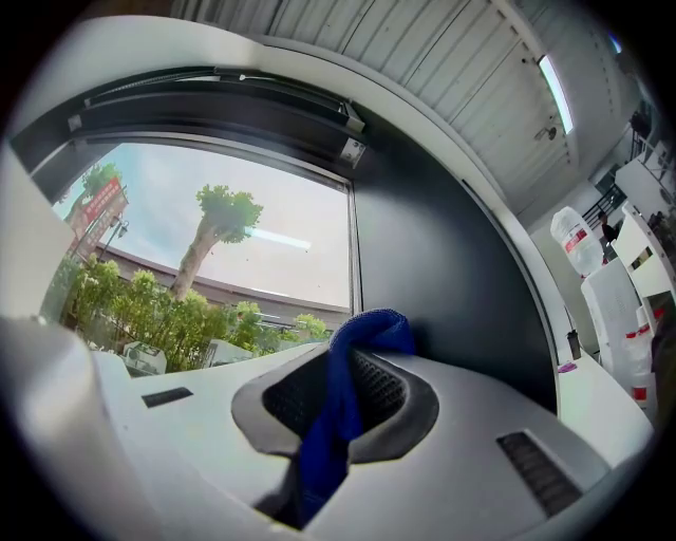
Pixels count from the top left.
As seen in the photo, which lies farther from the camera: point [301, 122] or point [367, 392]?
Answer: point [301, 122]
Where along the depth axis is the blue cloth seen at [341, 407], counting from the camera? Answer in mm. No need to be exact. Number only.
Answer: 88
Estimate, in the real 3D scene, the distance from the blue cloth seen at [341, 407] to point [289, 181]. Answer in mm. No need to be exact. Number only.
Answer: 296
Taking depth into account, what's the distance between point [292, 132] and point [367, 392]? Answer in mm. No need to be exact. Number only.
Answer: 351
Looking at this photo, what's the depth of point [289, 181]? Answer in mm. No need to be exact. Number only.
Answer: 241
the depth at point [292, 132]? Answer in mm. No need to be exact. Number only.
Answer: 219
